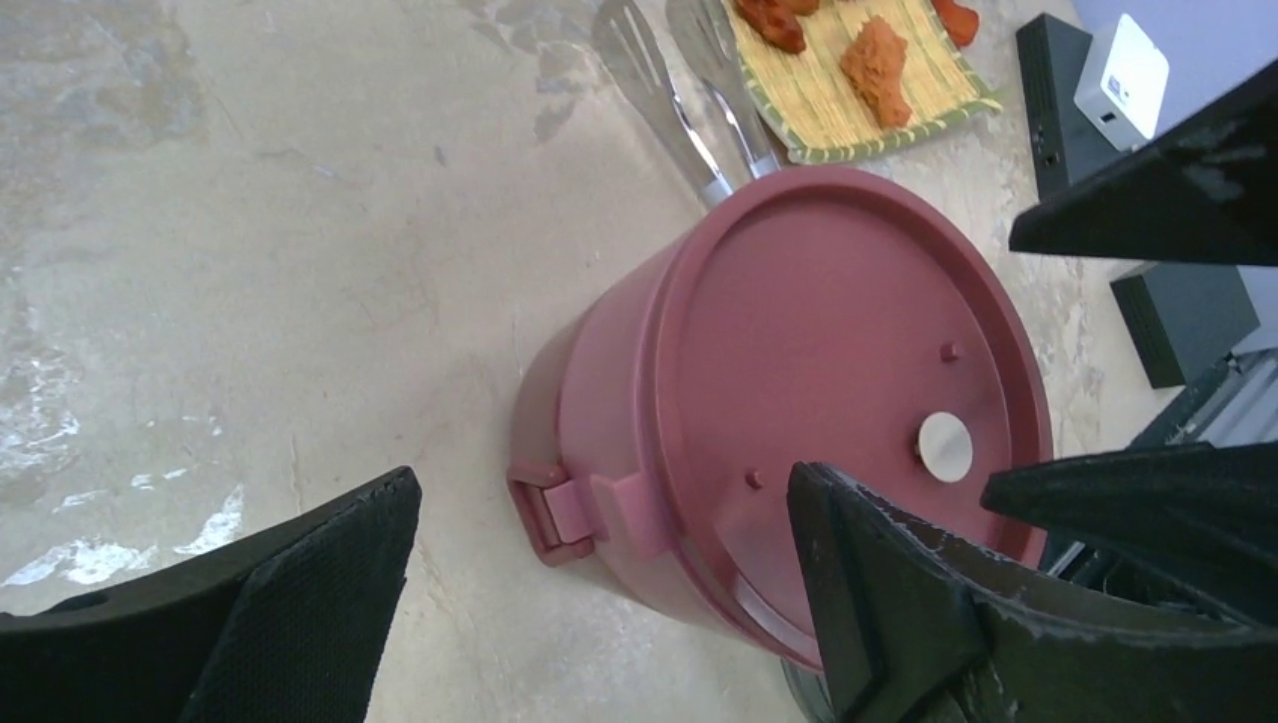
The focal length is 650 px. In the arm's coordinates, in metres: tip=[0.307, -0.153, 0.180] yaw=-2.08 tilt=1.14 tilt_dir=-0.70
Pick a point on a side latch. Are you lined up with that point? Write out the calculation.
Side latch: pixel (603, 512)
Where the gripper would land if lowered vertically: (588, 479)
Error right in the image ≈ 0.004 m
Error up in the image ≈ -0.008 m
Image right, in the arm's axes = (cos(yaw), sin(yaw)) = (cos(-2.08), sin(-2.08)) = (-0.487, -0.873)
Image up, in the arm's axes = (-sin(yaw), cos(yaw)) = (0.873, -0.487)
Move = error right × image right + error up × image up = 0.004 × (-0.487, -0.873) + (-0.008) × (0.873, -0.487) = (-0.009, 0.000) m
Target = tip + move = (0.307, -0.153) + (-0.009, 0.000) = (0.298, -0.153) m
Distance to move = √((-0.009)² + 0.000²) = 0.009 m
Lined up (within 0.02 m)? 0.009 < 0.02, so yes
